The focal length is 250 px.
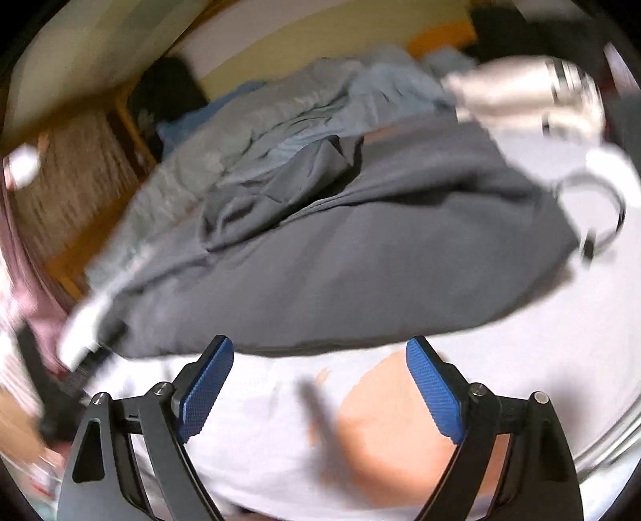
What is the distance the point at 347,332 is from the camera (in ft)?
0.485

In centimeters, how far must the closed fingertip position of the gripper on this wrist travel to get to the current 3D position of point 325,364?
3.4

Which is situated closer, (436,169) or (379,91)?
(436,169)

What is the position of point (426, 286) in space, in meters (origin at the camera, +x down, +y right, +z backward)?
(0.010, 0.065, -0.141)

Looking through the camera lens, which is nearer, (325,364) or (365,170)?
(325,364)

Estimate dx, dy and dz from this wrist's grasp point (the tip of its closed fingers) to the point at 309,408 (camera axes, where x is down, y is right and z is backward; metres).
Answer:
(0.049, -0.008, -0.007)

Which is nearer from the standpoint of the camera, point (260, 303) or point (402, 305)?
point (402, 305)

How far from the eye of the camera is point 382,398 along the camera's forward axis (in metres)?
0.122

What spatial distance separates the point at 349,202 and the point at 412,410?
0.170 m

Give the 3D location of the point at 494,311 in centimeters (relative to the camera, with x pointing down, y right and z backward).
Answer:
(2.4, 10.4, -11.9)

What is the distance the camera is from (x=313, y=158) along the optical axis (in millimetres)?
289

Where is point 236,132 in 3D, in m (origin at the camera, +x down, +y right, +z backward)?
(-0.453, -0.274, -0.687)

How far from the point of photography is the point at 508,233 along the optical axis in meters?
0.123

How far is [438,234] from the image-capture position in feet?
0.502

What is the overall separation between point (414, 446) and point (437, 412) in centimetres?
4.4

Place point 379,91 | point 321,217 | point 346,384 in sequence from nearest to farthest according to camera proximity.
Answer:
1. point 346,384
2. point 321,217
3. point 379,91

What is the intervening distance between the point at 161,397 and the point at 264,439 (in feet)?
0.324

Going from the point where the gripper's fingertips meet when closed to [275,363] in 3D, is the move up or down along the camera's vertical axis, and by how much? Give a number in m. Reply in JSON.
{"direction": "down", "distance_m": 0.031}

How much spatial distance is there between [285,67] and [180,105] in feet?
1.976

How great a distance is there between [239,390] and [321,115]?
30.70 inches

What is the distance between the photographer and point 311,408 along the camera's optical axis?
135 millimetres

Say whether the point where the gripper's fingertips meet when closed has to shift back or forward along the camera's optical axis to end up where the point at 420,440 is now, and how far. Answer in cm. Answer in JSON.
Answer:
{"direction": "back", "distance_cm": 3.3}

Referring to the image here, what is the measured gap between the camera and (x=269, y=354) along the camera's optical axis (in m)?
0.175

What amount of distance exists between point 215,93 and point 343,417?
140.0 centimetres

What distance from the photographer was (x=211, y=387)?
82 mm

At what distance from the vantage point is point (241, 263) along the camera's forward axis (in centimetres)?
23.1

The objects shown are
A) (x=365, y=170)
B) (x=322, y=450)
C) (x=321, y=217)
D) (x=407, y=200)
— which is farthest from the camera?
(x=365, y=170)
